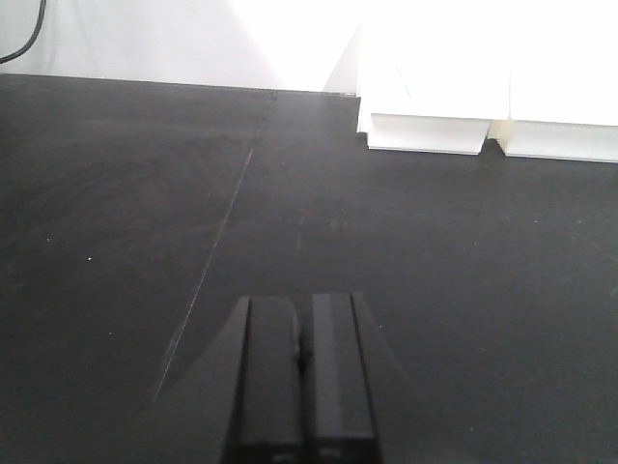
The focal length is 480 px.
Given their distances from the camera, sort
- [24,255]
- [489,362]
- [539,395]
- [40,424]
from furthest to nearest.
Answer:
[24,255] > [489,362] > [539,395] > [40,424]

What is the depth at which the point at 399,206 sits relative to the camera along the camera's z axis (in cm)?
46.1

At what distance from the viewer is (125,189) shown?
18.78 inches

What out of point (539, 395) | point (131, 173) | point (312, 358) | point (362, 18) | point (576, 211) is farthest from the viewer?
point (362, 18)

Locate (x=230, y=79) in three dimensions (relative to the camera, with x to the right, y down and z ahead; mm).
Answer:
(-111, -210, 756)

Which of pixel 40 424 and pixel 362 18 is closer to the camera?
pixel 40 424

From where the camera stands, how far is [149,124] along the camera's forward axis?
2.034 feet

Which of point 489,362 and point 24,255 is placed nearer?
point 489,362

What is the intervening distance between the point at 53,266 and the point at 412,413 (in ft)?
1.204

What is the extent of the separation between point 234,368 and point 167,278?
29.6 centimetres

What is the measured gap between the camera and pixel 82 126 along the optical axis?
0.608m

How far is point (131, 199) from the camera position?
461 millimetres

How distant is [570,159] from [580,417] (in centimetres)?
36.8

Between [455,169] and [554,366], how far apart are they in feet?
0.887

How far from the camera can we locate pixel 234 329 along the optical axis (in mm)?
98

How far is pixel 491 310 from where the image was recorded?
34.3 centimetres

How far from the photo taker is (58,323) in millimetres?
323

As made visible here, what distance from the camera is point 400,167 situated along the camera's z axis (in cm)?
53.0

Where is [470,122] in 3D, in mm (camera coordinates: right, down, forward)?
(190, -100, 532)

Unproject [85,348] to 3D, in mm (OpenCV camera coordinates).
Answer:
(-137, 87, 306)

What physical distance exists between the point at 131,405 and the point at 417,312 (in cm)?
19.6

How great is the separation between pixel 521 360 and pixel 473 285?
0.071 metres

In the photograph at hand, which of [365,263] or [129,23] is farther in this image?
[129,23]
